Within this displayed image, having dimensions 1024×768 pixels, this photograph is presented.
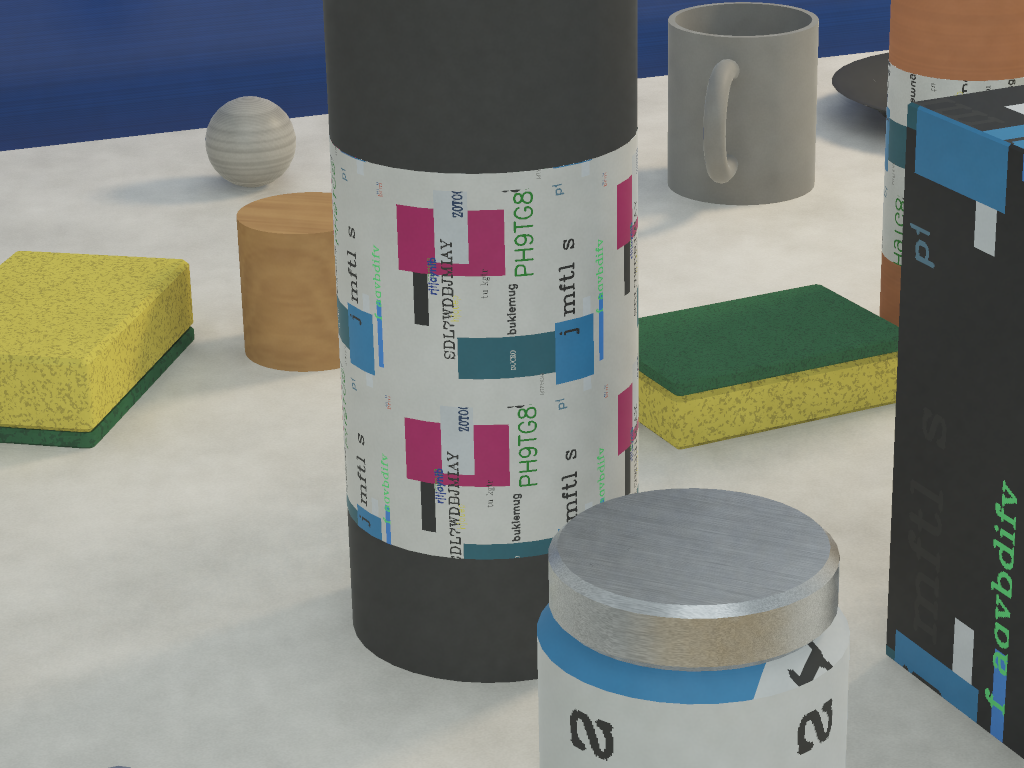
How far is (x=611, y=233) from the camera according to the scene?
70.2cm

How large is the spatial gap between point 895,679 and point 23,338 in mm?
355

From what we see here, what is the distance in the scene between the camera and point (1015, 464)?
66.5 centimetres

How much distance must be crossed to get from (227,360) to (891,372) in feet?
0.85

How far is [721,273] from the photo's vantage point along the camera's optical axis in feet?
3.50

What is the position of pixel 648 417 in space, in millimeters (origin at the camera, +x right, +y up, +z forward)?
(49, -12, 903)

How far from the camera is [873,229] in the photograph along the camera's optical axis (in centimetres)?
111.6

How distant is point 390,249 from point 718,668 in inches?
8.66

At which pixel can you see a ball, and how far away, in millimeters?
(250,141), 1167 millimeters

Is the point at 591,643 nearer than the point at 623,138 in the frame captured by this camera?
Yes

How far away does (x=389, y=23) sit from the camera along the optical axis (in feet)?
2.19

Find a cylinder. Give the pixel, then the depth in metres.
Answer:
(289,282), 0.956 metres

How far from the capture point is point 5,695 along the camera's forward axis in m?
0.73

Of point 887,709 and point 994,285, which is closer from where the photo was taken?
point 994,285

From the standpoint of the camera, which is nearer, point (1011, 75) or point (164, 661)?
point (164, 661)

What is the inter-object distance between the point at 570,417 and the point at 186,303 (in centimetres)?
31.7

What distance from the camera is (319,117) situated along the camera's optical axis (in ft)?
4.28

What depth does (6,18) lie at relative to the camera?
1.31 m

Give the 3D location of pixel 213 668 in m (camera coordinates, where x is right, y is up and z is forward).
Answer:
(-0.089, -0.084, 0.746)
